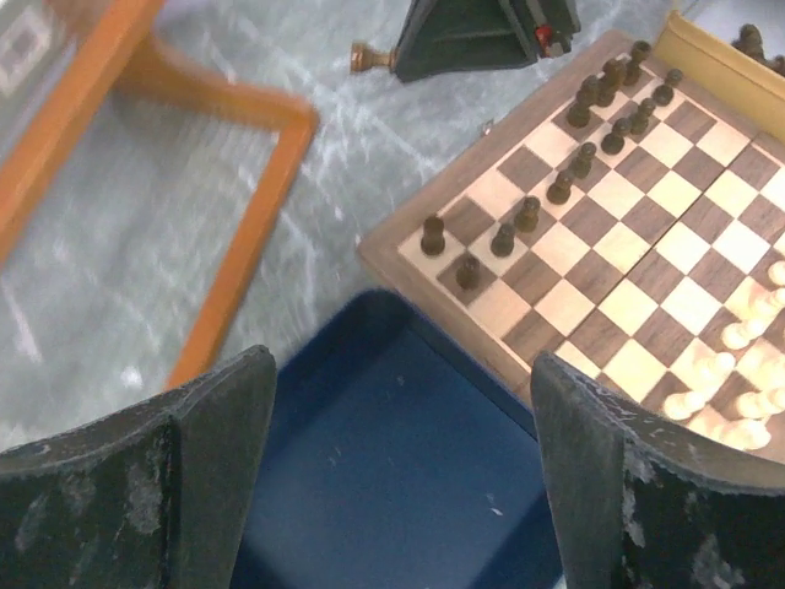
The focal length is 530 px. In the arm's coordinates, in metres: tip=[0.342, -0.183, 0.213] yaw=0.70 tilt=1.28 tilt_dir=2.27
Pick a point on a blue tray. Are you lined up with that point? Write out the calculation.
Blue tray: pixel (400, 500)
Where the gripper would land if it went straight down: (404, 446)
Error right in the image ~ -0.002 m
Error up in the image ~ -0.032 m
Image right, in the arm's axes = (cos(yaw), sin(yaw)) = (cos(0.70), sin(0.70)) = (0.765, 0.644)
Image up, in the arm's axes = (-sin(yaw), cos(yaw)) = (-0.644, 0.765)
Move = error right * image right + error up * image up = -0.002 * (0.765, 0.644) + (-0.032) * (-0.644, 0.765) = (0.019, -0.026) m
Target = tip + move = (0.342, -0.183) + (0.019, -0.026) = (0.361, -0.209) m
Length of the move = sqrt(0.019**2 + (-0.026)**2) = 0.032 m
Lined up (within 0.02 m)? 0.032 >= 0.02, so no
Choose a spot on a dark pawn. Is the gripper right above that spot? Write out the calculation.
Dark pawn: pixel (433, 239)
Where the gripper would land if it went straight down: (404, 446)
Error right in the image ~ 0.015 m
Error up in the image ~ 0.127 m
Image right, in the arm's axes = (cos(yaw), sin(yaw)) = (cos(0.70), sin(0.70)) = (0.765, 0.644)
Image up, in the arm's axes = (-sin(yaw), cos(yaw)) = (-0.644, 0.765)
Move = error right * image right + error up * image up = 0.015 * (0.765, 0.644) + 0.127 * (-0.644, 0.765) = (-0.070, 0.107) m
Target = tip + move = (0.342, -0.183) + (-0.070, 0.107) = (0.272, -0.076) m
Length of the move = sqrt((-0.070)**2 + 0.107**2) = 0.128 m
Lined up (within 0.02 m)? 0.128 >= 0.02, so no
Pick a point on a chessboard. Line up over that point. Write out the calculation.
Chessboard: pixel (610, 275)
Where the gripper would land if it went straight down: (404, 446)
Error right in the image ~ 0.134 m
Error up in the image ~ 0.109 m
Image right, in the arm's axes = (cos(yaw), sin(yaw)) = (cos(0.70), sin(0.70)) = (0.765, 0.644)
Image up, in the arm's axes = (-sin(yaw), cos(yaw)) = (-0.644, 0.765)
Move = error right * image right + error up * image up = 0.134 * (0.765, 0.644) + 0.109 * (-0.644, 0.765) = (0.032, 0.170) m
Target = tip + move = (0.342, -0.183) + (0.032, 0.170) = (0.374, -0.013) m
Length of the move = sqrt(0.032**2 + 0.170**2) = 0.173 m
Lined up already (within 0.02 m)? 0.173 >= 0.02, so no
